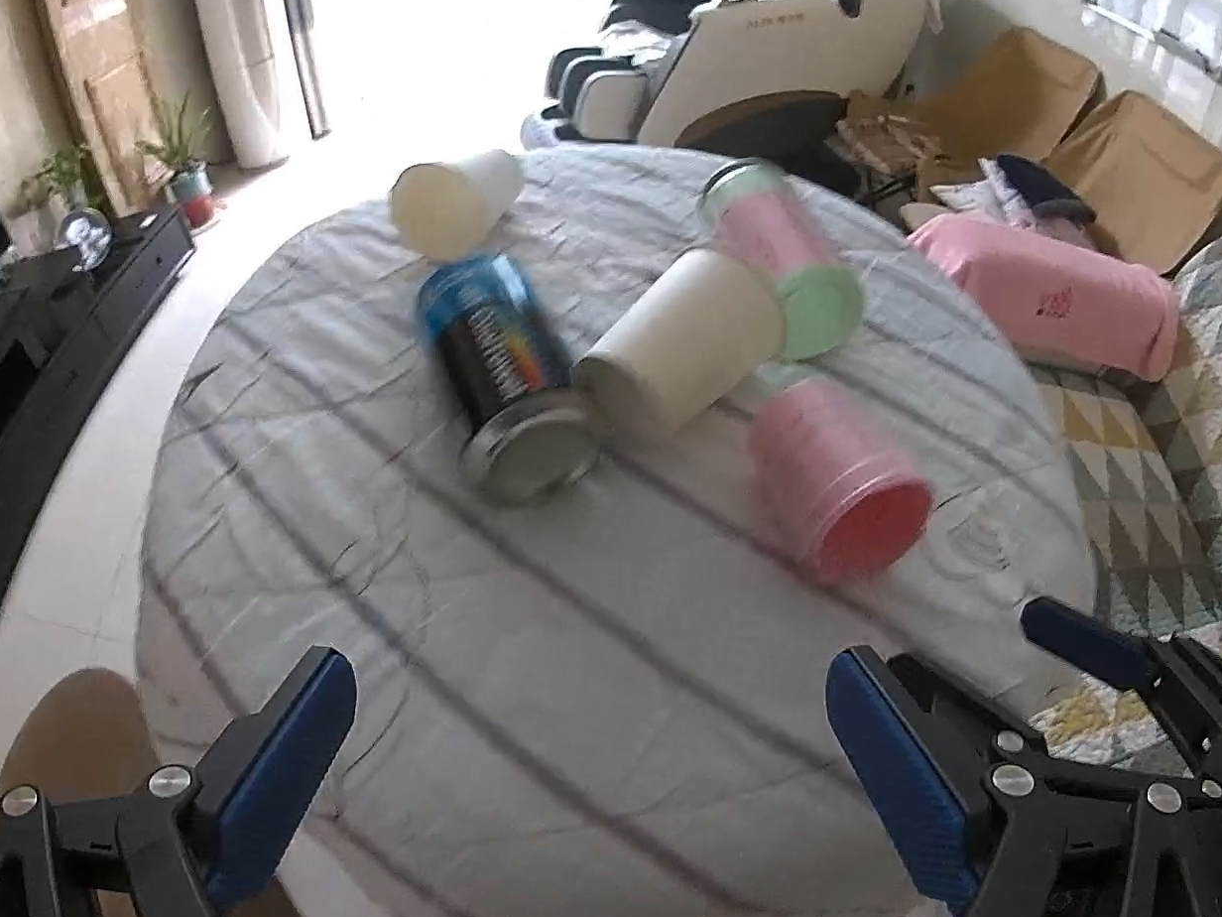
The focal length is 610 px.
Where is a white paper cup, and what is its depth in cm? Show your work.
Position in the image: (685, 349)
Edges: (644, 293), (720, 398)
Span in the image = √((720 − 644)² + (398 − 293)²) = 130 px
True span ≈ 6.0 cm
Distance = focal length × true span ÷ span in the image = 610 × 6.0 ÷ 130 = 28.2 cm
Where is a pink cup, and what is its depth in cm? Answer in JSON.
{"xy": [833, 478], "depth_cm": 21.5}
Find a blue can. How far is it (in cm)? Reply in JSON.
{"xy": [506, 368], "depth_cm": 23.5}
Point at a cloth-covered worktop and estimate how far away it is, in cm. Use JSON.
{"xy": [600, 720], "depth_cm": 21.1}
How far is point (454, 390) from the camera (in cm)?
24.8
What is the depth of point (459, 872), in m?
0.18
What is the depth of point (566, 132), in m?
1.69
